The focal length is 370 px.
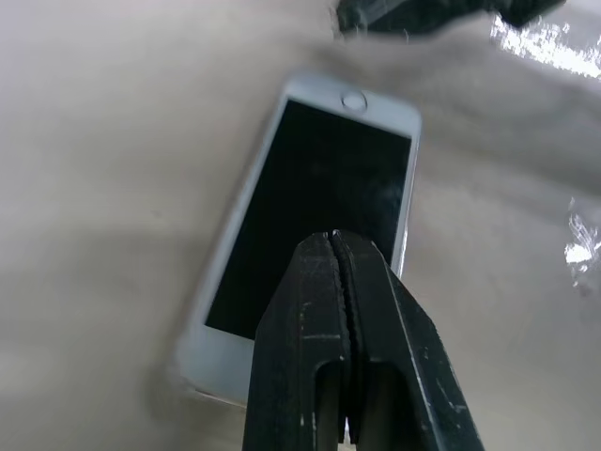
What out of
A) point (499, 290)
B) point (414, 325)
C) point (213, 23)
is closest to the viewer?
point (414, 325)

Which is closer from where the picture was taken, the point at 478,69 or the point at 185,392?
the point at 185,392

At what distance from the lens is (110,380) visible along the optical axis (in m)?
0.102

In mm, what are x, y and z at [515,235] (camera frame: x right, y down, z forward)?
(87, 3, 148)

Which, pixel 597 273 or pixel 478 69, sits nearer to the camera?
pixel 597 273

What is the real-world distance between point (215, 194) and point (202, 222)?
0.013 meters

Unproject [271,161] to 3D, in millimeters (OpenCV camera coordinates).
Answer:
(-10, -23, 127)

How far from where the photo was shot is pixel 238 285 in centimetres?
10.7

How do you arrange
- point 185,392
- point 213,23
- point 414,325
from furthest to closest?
point 213,23
point 185,392
point 414,325

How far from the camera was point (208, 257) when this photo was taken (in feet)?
0.401

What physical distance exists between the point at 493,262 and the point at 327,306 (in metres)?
0.103

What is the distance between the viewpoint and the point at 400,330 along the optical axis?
0.198 feet

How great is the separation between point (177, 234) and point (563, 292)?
14.3 centimetres

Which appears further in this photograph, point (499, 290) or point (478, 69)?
point (478, 69)

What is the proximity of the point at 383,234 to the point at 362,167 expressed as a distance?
0.026 m

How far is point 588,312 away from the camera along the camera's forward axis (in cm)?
13.6

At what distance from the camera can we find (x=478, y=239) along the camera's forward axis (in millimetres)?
144

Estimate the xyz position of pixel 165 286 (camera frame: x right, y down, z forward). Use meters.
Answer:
(-0.042, 0.018, 0.115)

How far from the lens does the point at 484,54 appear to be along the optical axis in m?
0.198

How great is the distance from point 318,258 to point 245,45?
0.137m

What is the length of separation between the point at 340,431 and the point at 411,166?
0.320 ft

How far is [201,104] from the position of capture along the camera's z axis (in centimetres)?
15.3

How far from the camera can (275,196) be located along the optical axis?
12.2 cm
